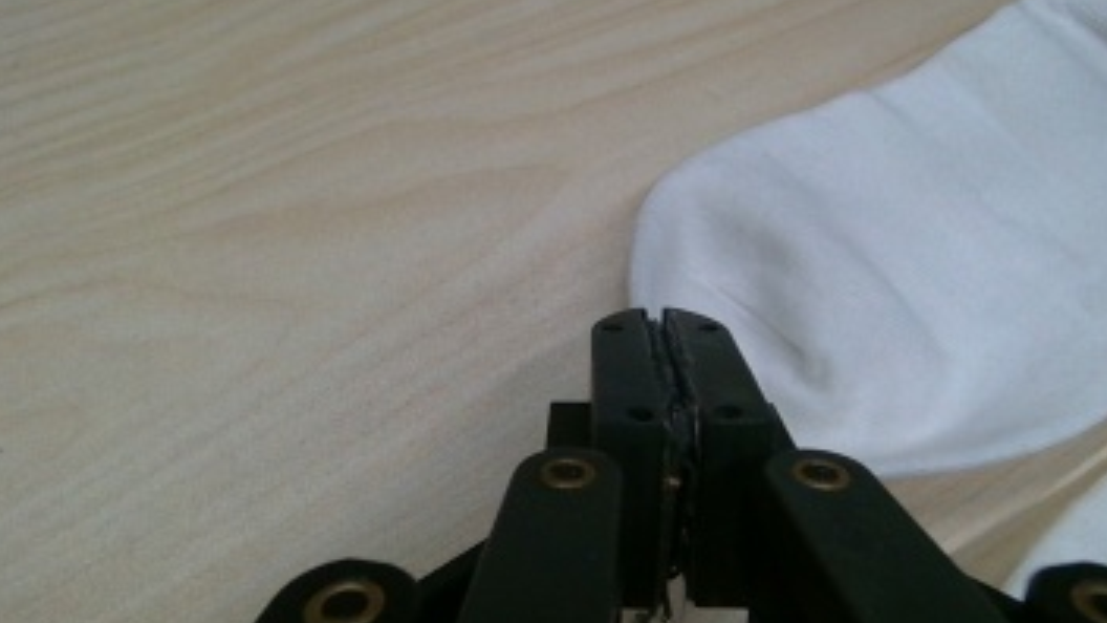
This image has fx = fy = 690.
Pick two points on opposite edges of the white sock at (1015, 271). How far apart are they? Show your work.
Real span ≈ 8.3 cm
Edges: (916, 74), (1091, 423)
Span in pixels = √((1091 - 916)² + (423 - 74)²) = 390 px
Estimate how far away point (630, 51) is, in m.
0.153
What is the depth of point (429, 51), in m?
0.149
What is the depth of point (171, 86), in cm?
14.1
